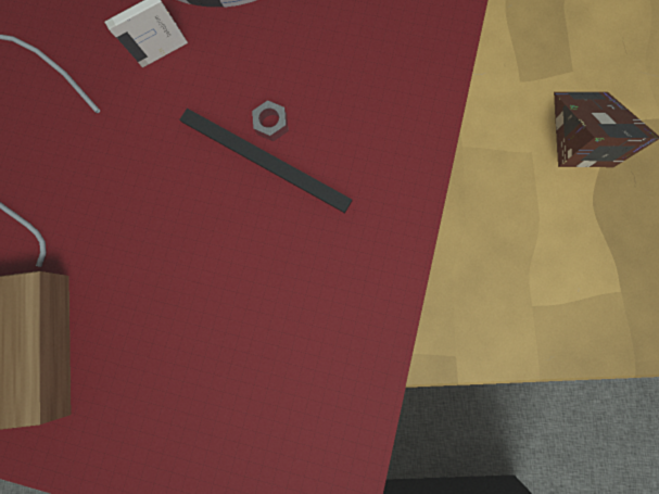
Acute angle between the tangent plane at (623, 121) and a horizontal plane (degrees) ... 45
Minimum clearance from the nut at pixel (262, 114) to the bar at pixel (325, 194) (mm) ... 10
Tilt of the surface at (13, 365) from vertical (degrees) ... 90
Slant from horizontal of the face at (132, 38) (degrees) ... 90
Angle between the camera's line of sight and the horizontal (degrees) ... 80
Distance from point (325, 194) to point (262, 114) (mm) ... 84
